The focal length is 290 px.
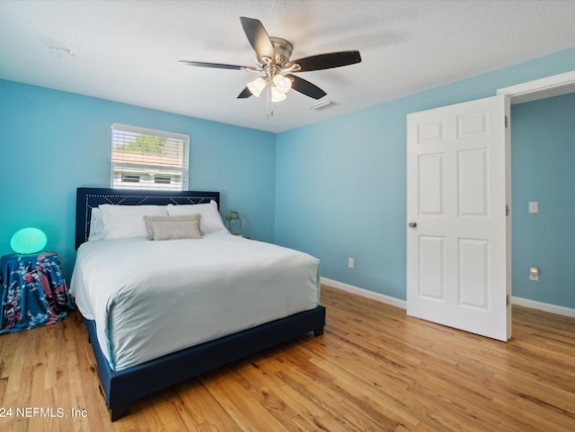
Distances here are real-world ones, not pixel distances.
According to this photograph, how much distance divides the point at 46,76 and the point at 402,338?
13.7 ft

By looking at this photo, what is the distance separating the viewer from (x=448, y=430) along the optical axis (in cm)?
141

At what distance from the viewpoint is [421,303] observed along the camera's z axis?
2847mm

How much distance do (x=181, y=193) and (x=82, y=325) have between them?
188 centimetres

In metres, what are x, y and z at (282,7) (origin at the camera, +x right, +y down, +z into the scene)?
(-0.03, -1.32, 1.81)

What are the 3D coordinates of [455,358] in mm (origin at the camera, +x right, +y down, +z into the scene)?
(1265, 1072, 2099)

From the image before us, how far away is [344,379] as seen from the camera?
1854mm

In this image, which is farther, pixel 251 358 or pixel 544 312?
pixel 544 312

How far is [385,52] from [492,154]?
1263mm

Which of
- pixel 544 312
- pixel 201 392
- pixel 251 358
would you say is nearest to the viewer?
pixel 201 392

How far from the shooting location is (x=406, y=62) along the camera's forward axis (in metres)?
2.43

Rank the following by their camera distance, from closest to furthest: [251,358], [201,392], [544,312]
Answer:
[201,392], [251,358], [544,312]

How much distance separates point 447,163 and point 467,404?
1976 millimetres

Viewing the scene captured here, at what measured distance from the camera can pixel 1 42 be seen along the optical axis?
7.59 ft

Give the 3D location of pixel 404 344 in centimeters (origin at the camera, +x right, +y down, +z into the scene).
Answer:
(97, 106, 233)

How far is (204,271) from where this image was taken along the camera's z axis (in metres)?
1.89

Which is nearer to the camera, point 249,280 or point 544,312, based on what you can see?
point 249,280

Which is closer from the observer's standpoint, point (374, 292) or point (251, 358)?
point (251, 358)

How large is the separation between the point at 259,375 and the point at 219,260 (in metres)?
0.82

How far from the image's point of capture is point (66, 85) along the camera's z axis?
10.2 ft

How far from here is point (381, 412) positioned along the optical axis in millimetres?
1552

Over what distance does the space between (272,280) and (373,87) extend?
2.25 metres

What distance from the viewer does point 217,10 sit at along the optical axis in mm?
1856
